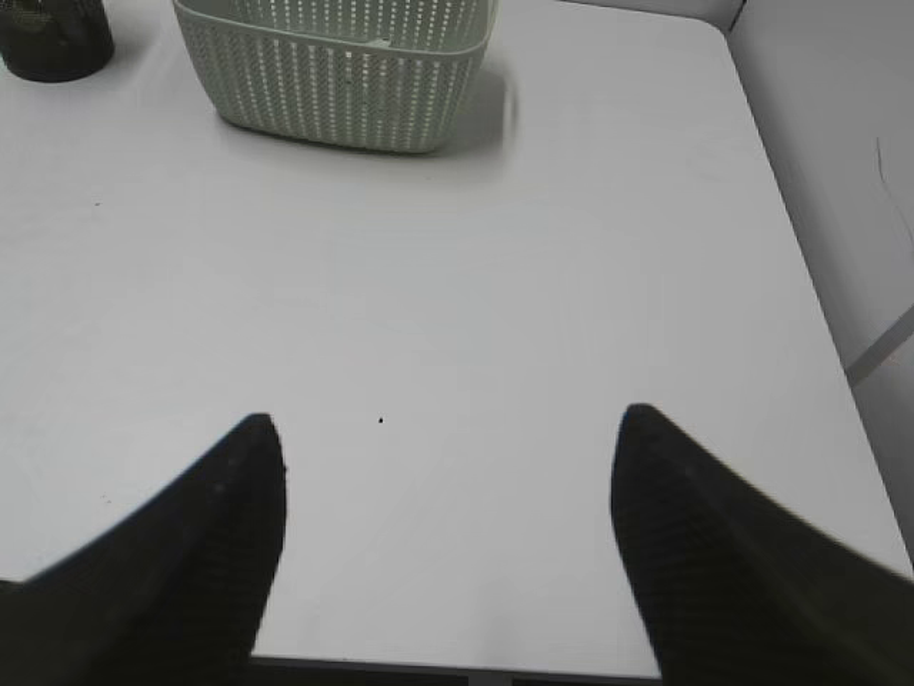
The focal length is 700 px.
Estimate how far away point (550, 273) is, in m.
0.443
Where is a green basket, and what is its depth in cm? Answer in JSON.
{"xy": [342, 65], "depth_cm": 43.1}
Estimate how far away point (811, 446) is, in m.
0.385
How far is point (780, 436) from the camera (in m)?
0.387
